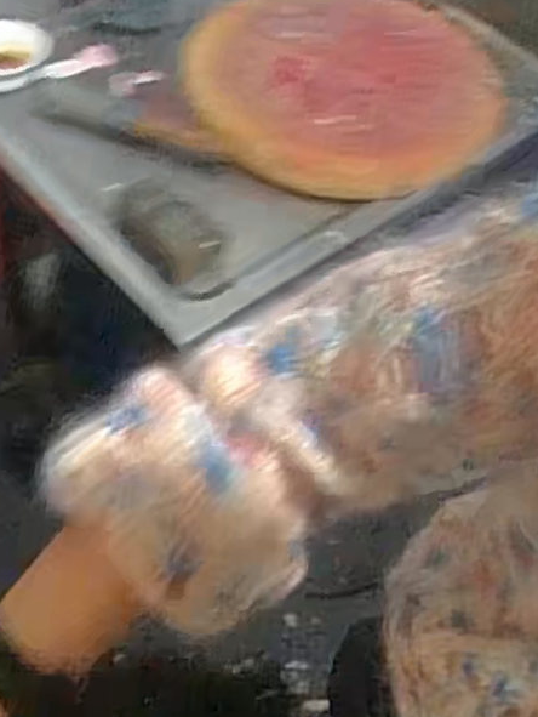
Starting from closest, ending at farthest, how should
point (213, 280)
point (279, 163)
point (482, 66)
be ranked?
point (213, 280)
point (279, 163)
point (482, 66)

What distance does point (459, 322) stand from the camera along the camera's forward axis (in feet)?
1.10

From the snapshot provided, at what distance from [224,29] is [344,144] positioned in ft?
0.80

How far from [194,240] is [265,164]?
15.5cm

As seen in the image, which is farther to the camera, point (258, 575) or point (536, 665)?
point (258, 575)

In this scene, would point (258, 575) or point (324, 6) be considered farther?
point (324, 6)

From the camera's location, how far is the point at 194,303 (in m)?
0.90

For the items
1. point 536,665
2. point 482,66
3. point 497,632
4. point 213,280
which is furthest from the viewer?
point 482,66

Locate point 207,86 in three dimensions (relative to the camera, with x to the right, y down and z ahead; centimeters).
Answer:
(-7.6, -33.9, 103.9)

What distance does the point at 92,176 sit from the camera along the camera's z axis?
1.03 m

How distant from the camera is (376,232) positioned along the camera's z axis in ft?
3.30

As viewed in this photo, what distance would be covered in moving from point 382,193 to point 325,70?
7.40 inches

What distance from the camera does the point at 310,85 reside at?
106.3cm

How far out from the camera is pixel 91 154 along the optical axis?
103.2 centimetres

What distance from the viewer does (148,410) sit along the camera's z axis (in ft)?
1.25

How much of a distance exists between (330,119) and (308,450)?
0.74 meters

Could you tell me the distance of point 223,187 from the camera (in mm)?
969

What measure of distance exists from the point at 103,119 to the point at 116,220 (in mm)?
206

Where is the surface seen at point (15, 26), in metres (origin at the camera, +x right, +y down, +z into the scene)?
(-0.323, -0.423, 1.043)

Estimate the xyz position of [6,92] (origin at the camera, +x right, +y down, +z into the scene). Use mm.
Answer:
(-328, -332, 1028)

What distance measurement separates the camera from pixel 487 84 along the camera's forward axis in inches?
45.43

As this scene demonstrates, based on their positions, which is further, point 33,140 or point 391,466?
point 33,140

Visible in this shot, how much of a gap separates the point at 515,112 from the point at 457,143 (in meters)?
0.11
